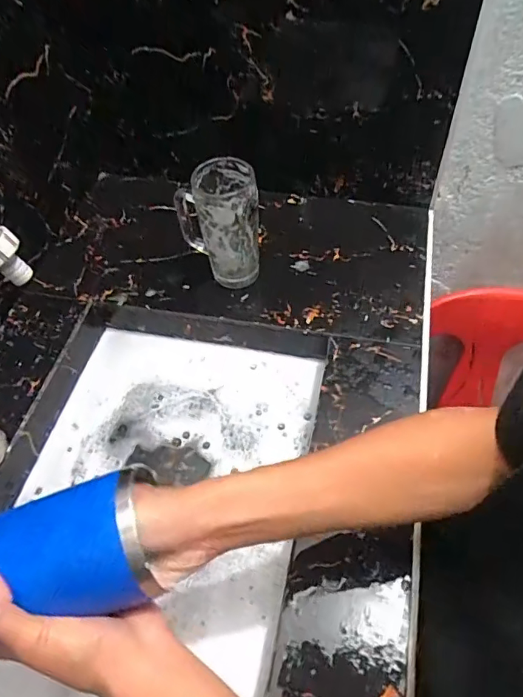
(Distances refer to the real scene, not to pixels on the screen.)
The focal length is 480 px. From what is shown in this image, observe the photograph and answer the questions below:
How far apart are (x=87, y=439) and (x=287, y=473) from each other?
37.6 centimetres

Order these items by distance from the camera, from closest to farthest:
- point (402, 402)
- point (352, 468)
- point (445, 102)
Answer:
point (352, 468), point (402, 402), point (445, 102)

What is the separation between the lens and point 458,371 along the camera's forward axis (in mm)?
956

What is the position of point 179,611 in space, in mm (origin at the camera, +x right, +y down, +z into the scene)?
(-85, 274, 502)

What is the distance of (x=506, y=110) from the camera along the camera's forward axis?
0.626 meters

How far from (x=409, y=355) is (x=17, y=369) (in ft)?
1.644

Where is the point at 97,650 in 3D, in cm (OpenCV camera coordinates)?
(-9.8, 18.1, 28.9)

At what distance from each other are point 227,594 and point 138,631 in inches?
8.89

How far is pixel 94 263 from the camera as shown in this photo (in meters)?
0.728

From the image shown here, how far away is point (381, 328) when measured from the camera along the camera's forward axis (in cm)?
62.7

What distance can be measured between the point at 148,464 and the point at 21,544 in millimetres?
314

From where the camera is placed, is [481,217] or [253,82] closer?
[253,82]

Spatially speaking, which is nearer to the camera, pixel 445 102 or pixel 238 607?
pixel 238 607

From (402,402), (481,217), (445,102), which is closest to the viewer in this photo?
(402,402)

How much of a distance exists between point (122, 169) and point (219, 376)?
1.386 ft

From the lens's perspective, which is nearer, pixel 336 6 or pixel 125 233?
pixel 336 6

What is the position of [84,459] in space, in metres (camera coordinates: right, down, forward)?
(-0.226, 0.142, 0.614)

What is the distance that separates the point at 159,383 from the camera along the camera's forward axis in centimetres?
67.2

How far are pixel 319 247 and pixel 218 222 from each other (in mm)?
230

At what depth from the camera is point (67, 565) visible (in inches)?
11.89

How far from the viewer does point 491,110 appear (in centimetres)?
63.0

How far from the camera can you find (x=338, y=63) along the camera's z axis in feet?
2.057

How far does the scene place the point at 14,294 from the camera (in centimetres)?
69.7
